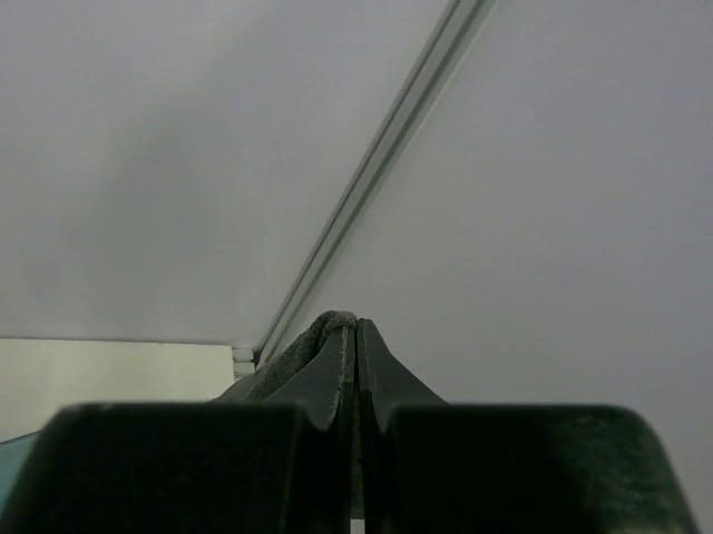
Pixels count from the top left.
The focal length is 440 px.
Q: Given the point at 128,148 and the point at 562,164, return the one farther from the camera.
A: point at 128,148
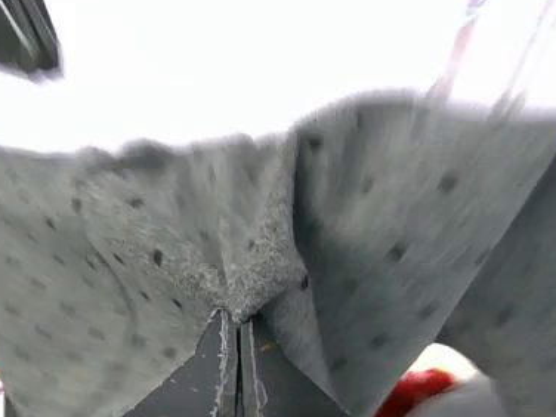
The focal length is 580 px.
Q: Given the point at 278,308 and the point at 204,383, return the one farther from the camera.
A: point at 278,308
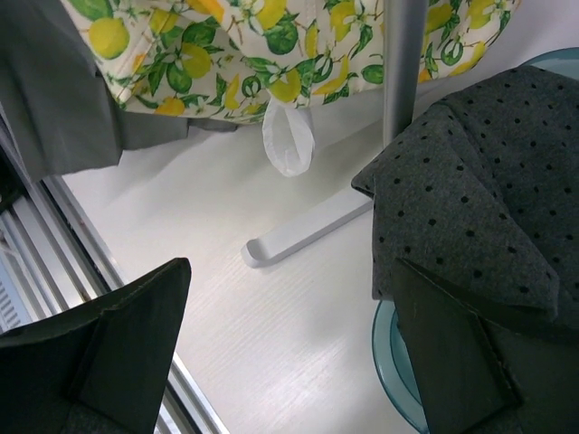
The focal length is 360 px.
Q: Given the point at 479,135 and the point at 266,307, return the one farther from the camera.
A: point at 266,307
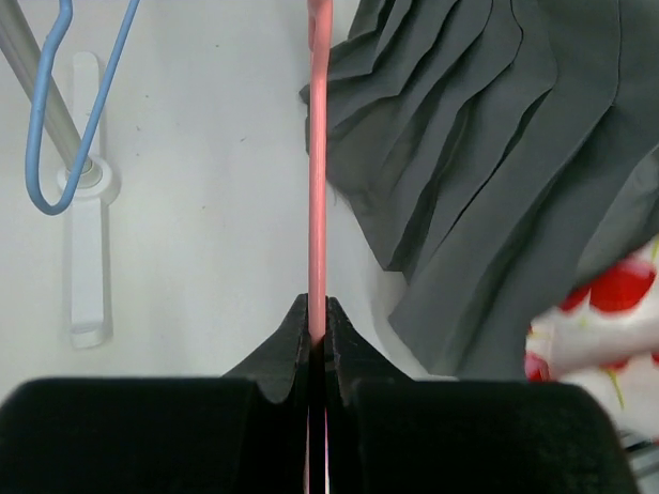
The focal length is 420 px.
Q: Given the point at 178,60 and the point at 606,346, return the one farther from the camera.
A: point at 178,60
